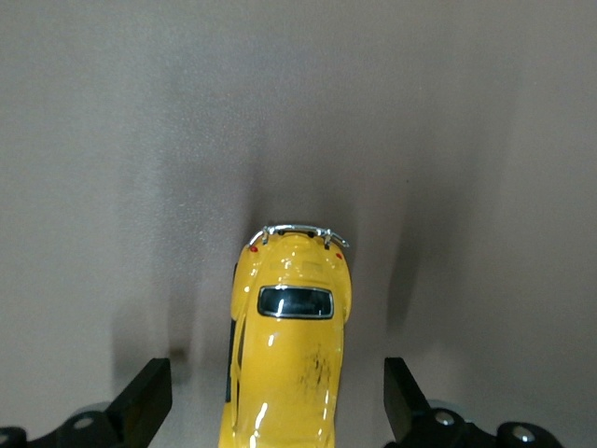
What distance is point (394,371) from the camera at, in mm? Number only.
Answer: 135
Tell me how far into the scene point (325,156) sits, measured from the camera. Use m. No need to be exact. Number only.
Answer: 0.15
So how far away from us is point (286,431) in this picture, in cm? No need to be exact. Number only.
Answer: 12
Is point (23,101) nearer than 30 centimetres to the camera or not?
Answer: yes
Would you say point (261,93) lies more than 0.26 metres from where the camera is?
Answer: no
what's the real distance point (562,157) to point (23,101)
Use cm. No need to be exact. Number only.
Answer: 22
